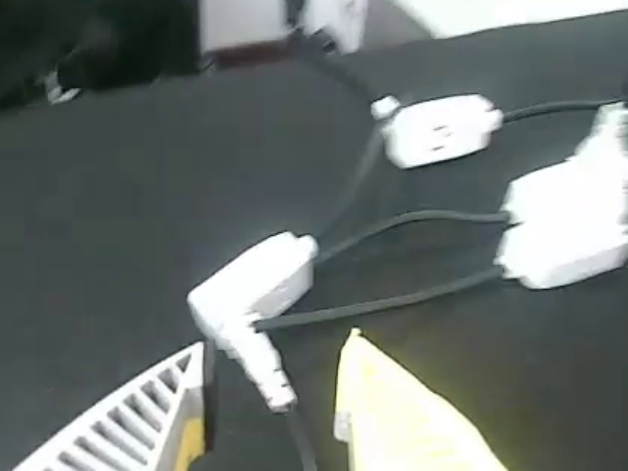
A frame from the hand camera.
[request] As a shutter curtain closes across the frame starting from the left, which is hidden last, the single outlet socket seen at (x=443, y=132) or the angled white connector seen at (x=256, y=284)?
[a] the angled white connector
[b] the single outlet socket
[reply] b
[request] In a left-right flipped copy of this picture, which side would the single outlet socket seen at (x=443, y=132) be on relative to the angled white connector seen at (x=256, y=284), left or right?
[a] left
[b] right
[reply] a
